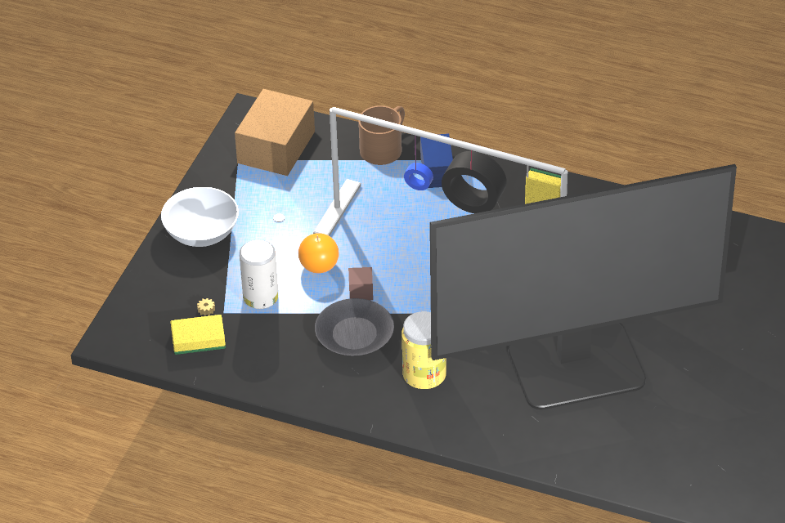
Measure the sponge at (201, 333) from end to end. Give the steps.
Actual size: about 9.2 cm
Edges: (173, 337), (223, 331)
Size in the image = sqrt((223 - 173)^2 + (337 - 331)^2) = 50 px
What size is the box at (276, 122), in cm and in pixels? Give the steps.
Actual size: about 15.9 cm
Edges: (265, 170), (284, 94)
Size in the image = sqrt((284 - 265)^2 + (170 - 94)^2) = 78 px
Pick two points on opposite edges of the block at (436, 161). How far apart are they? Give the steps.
Actual size: about 8.8 cm
Edges: (436, 141), (436, 186)
Size in the image = 186 - 141 = 45 px
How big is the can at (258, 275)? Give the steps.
Actual size: about 13.2 cm
Edges: (256, 240), (261, 308)
Size in the image = sqrt((261 - 256)^2 + (308 - 240)^2) = 68 px
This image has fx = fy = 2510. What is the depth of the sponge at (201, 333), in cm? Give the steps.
Distance from the camera = focal length * actual size / size in the image = 2510 * 9.2 / 50 = 461.8 cm
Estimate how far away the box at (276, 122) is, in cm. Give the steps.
Distance from the camera = focal length * actual size / size in the image = 2510 * 15.9 / 78 = 511.7 cm
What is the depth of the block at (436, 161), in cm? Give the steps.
Distance from the camera = focal length * actual size / size in the image = 2510 * 8.8 / 45 = 490.8 cm
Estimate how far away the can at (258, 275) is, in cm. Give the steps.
Distance from the camera = focal length * actual size / size in the image = 2510 * 13.2 / 68 = 487.2 cm
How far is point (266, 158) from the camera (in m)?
4.875
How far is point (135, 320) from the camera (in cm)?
462.0
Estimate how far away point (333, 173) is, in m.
4.742
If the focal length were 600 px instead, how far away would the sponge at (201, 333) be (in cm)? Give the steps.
Distance from the camera = focal length * actual size / size in the image = 600 * 9.2 / 50 = 110.4 cm
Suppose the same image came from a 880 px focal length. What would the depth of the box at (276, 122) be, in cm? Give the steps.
Distance from the camera = focal length * actual size / size in the image = 880 * 15.9 / 78 = 179.4 cm
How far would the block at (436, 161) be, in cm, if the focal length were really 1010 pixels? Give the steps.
Distance from the camera = focal length * actual size / size in the image = 1010 * 8.8 / 45 = 197.5 cm
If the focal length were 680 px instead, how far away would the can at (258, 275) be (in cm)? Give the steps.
Distance from the camera = focal length * actual size / size in the image = 680 * 13.2 / 68 = 132.0 cm
